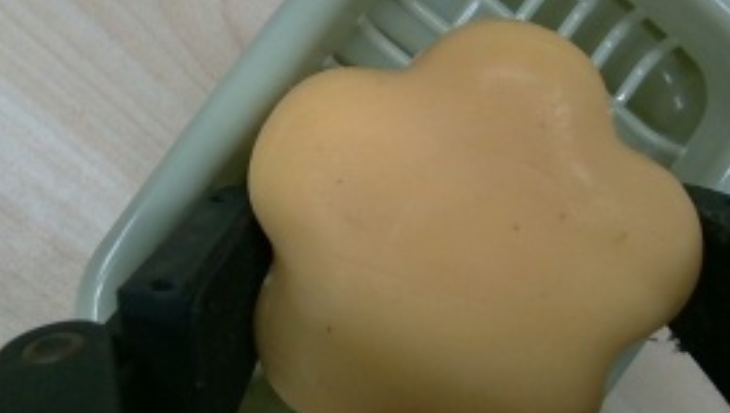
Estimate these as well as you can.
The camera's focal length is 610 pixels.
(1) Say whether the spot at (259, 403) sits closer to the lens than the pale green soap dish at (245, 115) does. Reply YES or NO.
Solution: NO
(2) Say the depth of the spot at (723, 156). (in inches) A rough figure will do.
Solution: about 4 inches
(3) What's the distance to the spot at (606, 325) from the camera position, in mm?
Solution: about 72 millimeters
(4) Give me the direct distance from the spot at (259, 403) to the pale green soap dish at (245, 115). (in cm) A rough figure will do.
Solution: about 6 centimeters
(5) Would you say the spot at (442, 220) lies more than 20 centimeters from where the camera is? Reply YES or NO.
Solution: NO
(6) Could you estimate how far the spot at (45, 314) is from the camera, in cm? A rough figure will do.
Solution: about 13 centimeters
